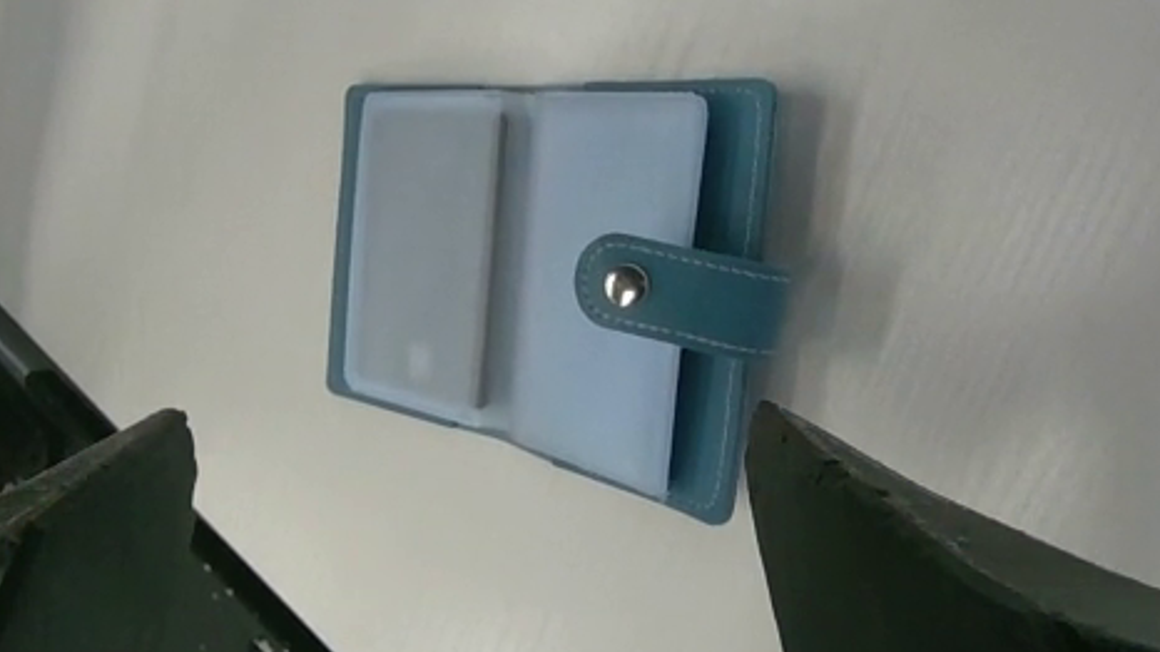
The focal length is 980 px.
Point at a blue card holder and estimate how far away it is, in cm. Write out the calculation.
Position in the image: (556, 289)
Edges: (548, 460), (574, 88)
Apparent span = sqrt((574 - 548)**2 + (460 - 88)**2) = 373 px
Real span ~ 9.9 cm
Depth = focal length * real span / apparent span = 980 * 9.9 / 373 = 26.0 cm
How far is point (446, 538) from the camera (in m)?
0.309
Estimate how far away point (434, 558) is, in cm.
31.3
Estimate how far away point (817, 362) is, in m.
0.230
